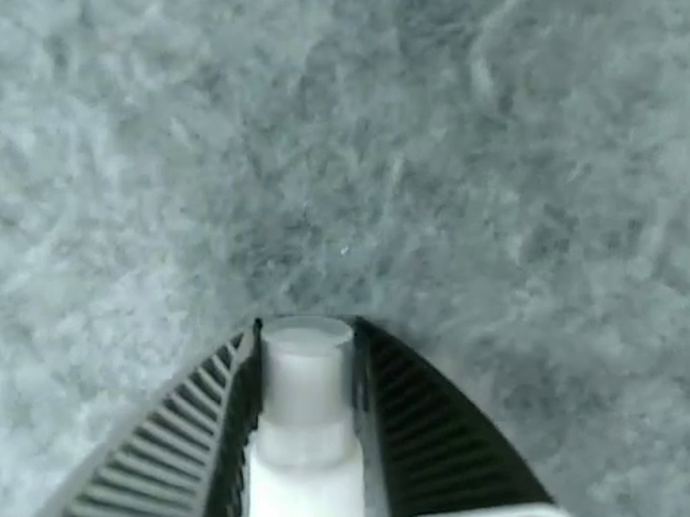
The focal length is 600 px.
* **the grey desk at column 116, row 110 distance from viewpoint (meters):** 0.107
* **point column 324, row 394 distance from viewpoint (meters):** 0.115
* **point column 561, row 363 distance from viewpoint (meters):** 0.120
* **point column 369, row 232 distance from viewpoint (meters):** 0.113
